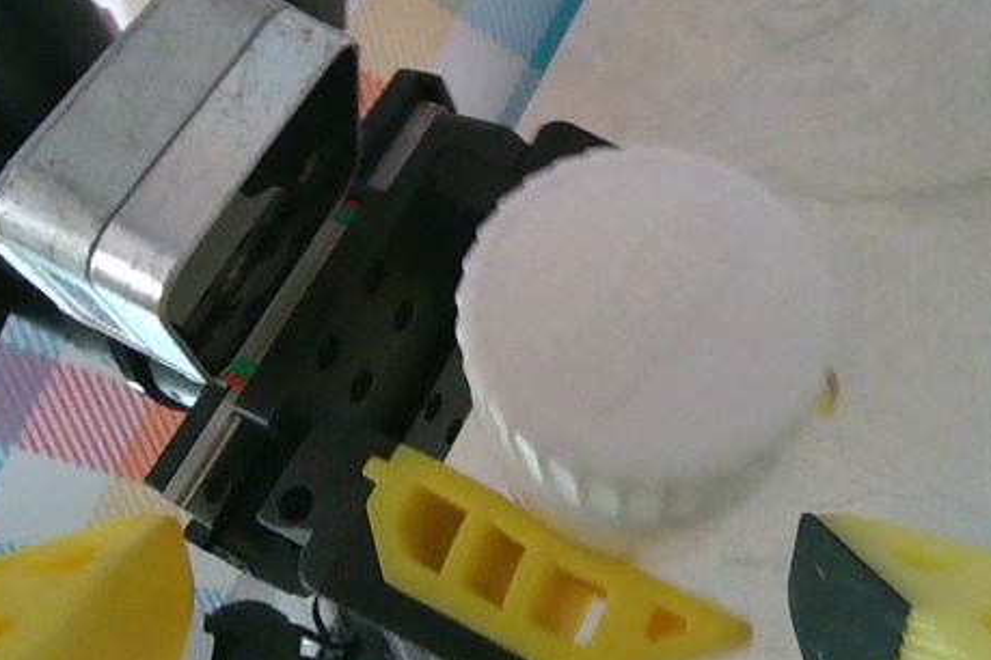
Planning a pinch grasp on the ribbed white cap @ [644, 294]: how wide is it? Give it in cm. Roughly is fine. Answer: approx. 4cm
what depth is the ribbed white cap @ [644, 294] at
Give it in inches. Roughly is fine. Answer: approx. 4in
